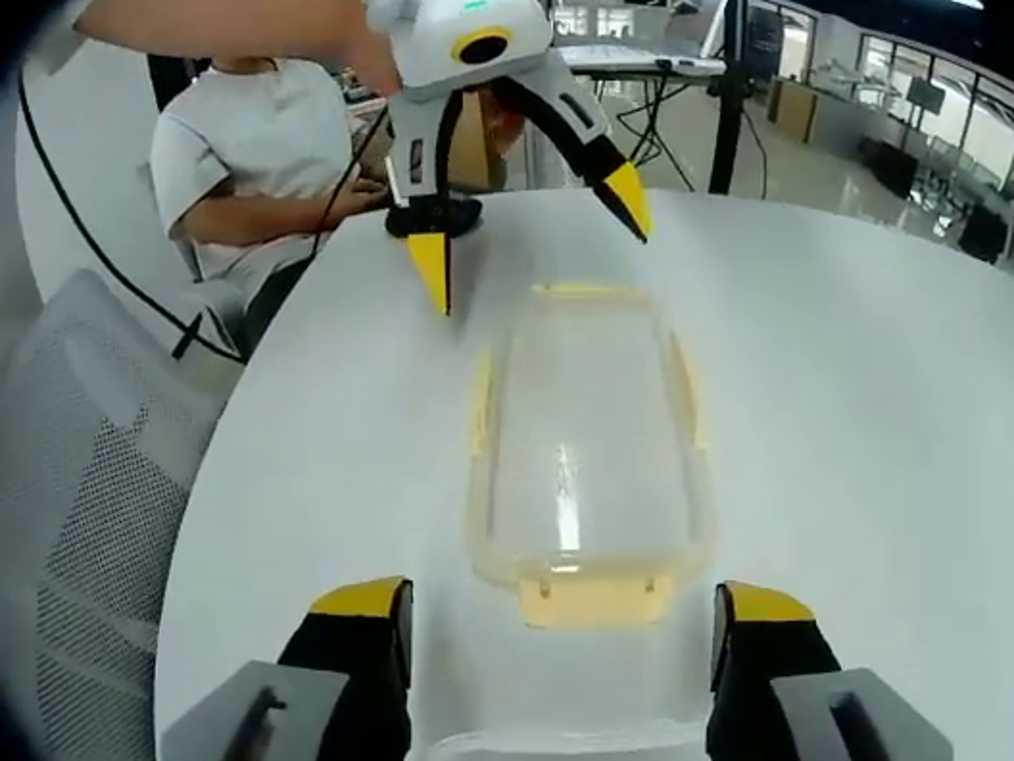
**Report the depth value at the container at pixel (582, 454). Give it in centimetres. Tell me briefly.**
Around 19.4 cm.

**open gripper how much for the container at pixel (582, 454)? Give it in centimetres. Tell me briefly.**
I'd put it at 11.5 cm.

**So how far is the container at pixel (582, 454) from the stand at pixel (726, 127)? Give it in centimetres. Tell me briefly.**
My estimate is 57.9 cm.

